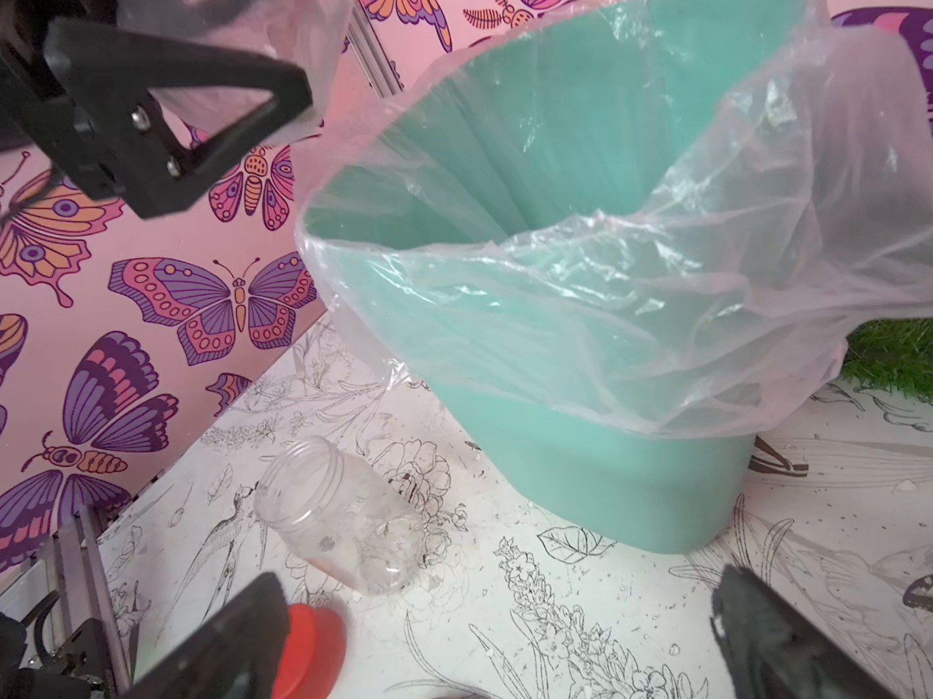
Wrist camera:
Report the longest visible dimension of the jar @ 343,521. I need it in millimeters. Digits only.
Answer: 134
Estimate the camera's range to the jar @ 343,521. I need it in millimeters. Digits only.
Answer: 301
Camera-to-red lid @ 312,657 range in millimeters? Digits only.
Answer: 324
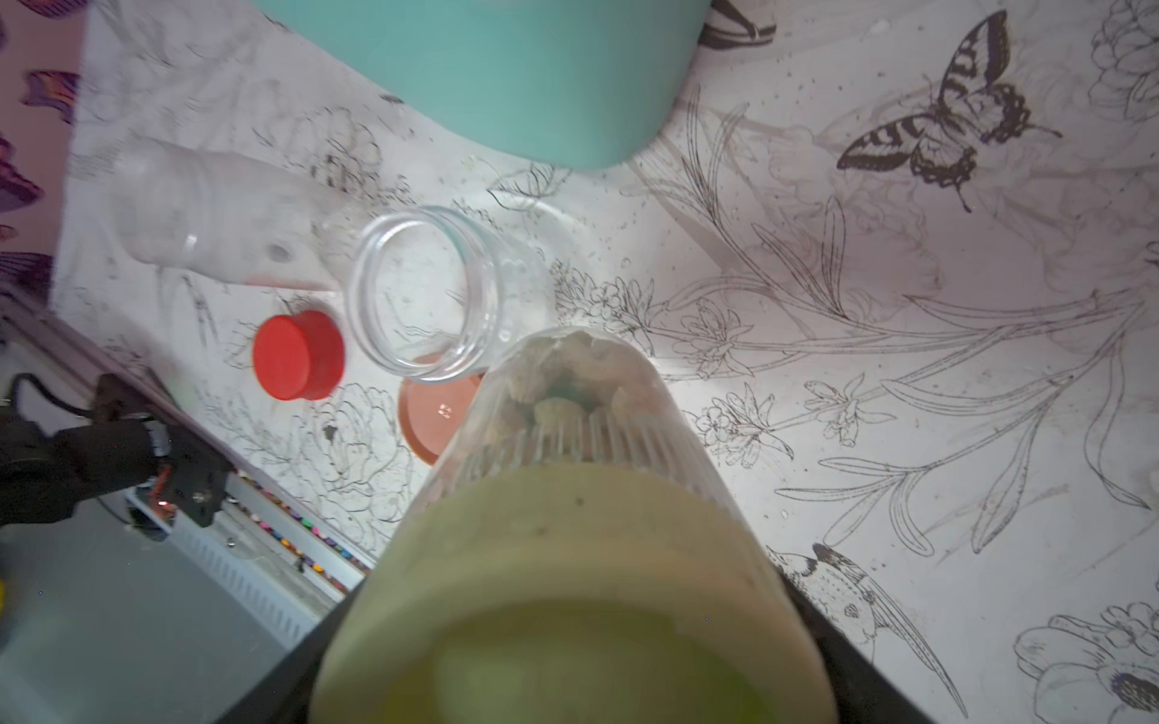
Estimate the camera's range to the red lid @ 299,353. I need it in millimeters. Digits only.
Answer: 321
Camera-to-teal bin @ 549,79 range in millimeters? Digits only.
Answer: 158
